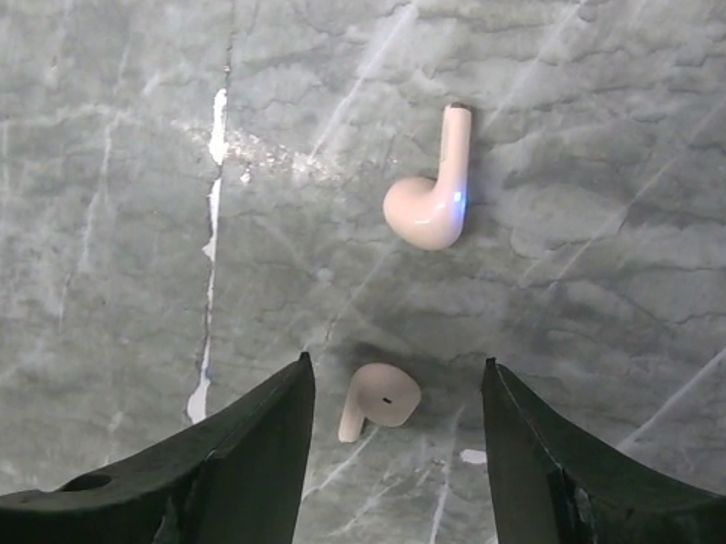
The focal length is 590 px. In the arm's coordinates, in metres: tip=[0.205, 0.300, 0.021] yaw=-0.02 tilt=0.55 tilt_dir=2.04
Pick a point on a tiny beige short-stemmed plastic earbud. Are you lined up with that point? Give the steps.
Tiny beige short-stemmed plastic earbud: at (384, 394)
Spot straight below the gripper: (407, 358)
Gap right in the picture ≈ -0.005 m
Gap up in the picture ≈ -0.009 m
Picture right, in the arm's axes = (cos(yaw), sin(yaw)) = (cos(-0.02), sin(-0.02)) = (1.000, -0.020)
Picture up, in the arm's axes = (-sin(yaw), cos(yaw)) = (0.020, 1.000)
Move = gap right × picture right + gap up × picture up = -0.005 × (1.000, -0.020) + (-0.009) × (0.020, 1.000) = (-0.005, -0.009) m
Goal = tip + move = (0.205, 0.300) + (-0.005, -0.009) = (0.200, 0.291) m
Distance to move = √((-0.005)² + (-0.009)²) = 0.010 m
Lined up (within 0.02 m)? 0.010 < 0.02, so yes
